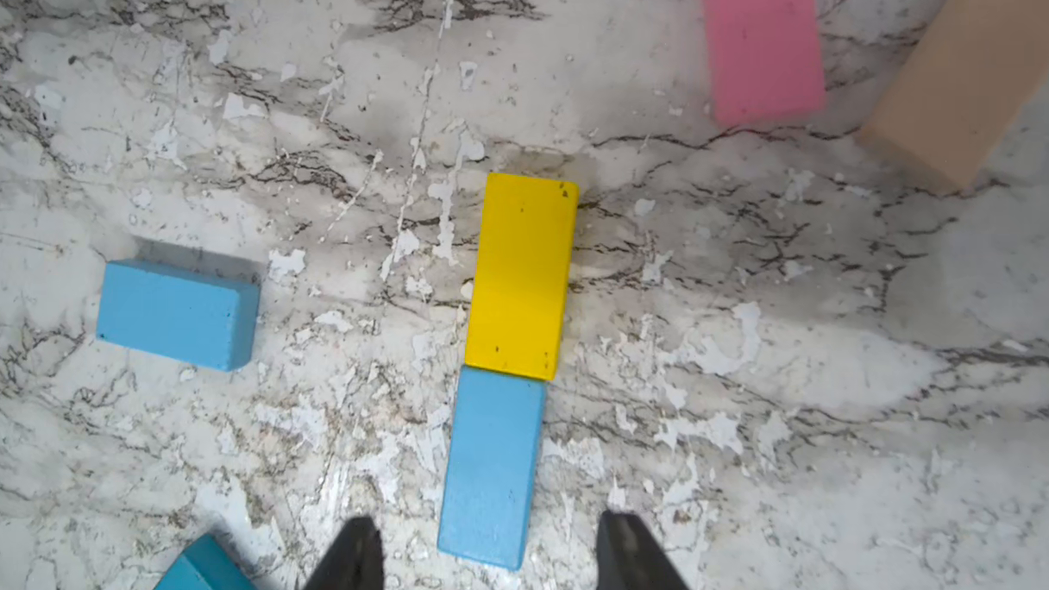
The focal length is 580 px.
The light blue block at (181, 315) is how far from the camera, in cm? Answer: It's about 21.4 cm away.
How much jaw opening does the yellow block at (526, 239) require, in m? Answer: roughly 0.030 m
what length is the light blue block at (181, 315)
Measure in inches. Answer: About 2.4 in, I think.
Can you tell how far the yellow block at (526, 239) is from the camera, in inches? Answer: Looks like 7.4 in.
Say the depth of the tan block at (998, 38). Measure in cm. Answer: Roughly 16.6 cm from the viewpoint.
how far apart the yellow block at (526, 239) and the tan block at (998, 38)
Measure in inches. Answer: My estimate is 5.7 in.
